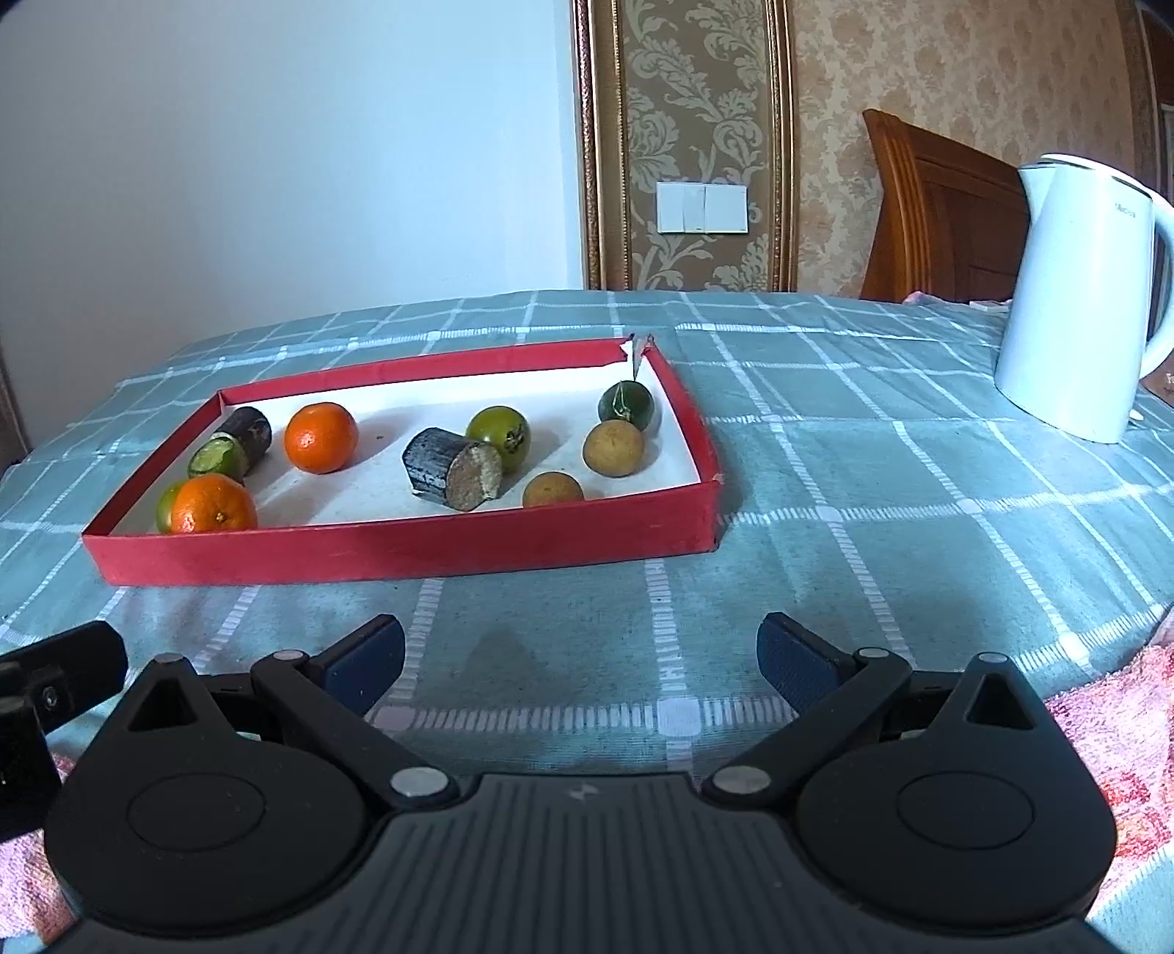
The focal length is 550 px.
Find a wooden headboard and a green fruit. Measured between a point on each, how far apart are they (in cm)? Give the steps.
Wooden headboard: at (952, 230), depth ≈ 90.3 cm
Green fruit: at (499, 425), depth ≈ 27.1 cm
Gap in the image plane ≈ 100.4 cm
Depth gap = 90.3 − 27.1 = 63.2 cm
Distance = √(gap in the image plane² + depth gap²) = √(100.4² + 63.2²) = 118.6 cm
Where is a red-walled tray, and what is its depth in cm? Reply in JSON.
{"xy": [670, 521], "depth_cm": 21.4}
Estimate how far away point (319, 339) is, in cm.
56.5
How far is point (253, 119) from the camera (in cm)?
63.7
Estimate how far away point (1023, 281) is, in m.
0.333
